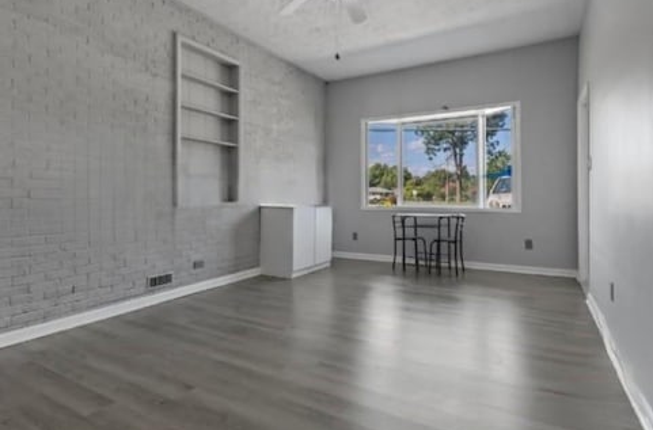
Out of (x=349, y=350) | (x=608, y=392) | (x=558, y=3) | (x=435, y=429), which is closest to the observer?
(x=435, y=429)

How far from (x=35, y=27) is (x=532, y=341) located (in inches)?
166

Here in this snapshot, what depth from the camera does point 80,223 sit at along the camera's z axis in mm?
3203

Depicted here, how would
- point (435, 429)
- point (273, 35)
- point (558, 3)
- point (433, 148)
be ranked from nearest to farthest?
point (435, 429)
point (558, 3)
point (273, 35)
point (433, 148)

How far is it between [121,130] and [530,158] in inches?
192

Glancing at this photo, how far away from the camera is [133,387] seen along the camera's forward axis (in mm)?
2199

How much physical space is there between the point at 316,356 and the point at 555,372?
140 centimetres

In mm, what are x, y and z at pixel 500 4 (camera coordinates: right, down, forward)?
(1789, -2179, 4111)

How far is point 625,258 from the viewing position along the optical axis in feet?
7.82

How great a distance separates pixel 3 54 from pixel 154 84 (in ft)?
4.11

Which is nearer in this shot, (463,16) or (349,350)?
(349,350)

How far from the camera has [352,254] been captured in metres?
6.67

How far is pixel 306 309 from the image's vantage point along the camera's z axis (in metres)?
3.67

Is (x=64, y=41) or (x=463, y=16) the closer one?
(x=64, y=41)

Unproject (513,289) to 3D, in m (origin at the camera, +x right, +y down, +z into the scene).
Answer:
(2.01, 0.79, 4.49)

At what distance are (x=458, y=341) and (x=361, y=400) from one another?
113 centimetres

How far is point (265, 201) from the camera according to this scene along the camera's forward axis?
213 inches

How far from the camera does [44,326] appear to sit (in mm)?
2972

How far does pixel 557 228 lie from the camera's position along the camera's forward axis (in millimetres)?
5254

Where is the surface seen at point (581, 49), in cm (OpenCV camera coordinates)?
(289, -189, 457)

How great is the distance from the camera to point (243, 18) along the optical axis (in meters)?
4.36

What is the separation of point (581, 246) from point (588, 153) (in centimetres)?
113

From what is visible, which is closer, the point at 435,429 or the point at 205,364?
the point at 435,429
